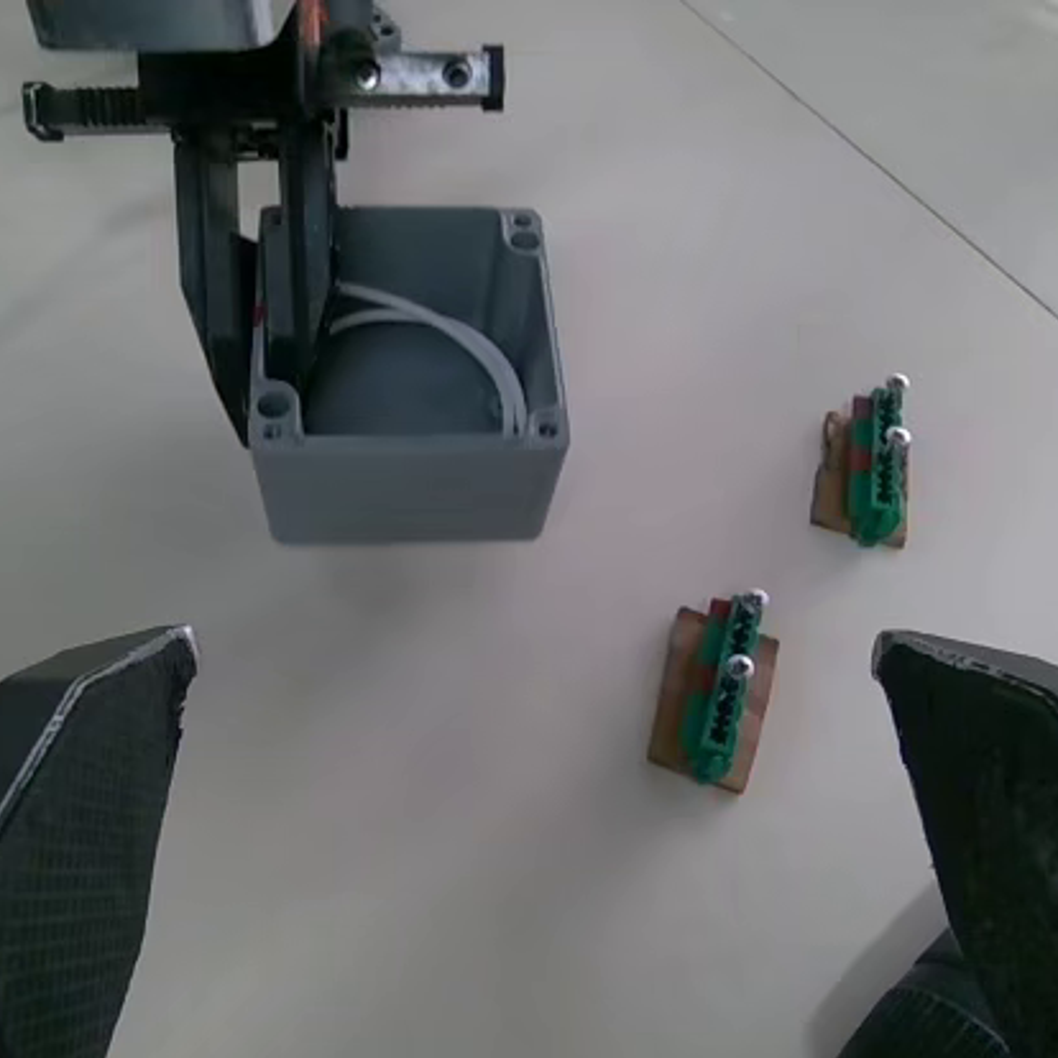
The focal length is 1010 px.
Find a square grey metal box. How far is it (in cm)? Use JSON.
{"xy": [397, 453], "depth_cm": 18.9}
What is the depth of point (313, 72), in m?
0.184
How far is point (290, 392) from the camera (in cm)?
19.4
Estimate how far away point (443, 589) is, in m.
0.265
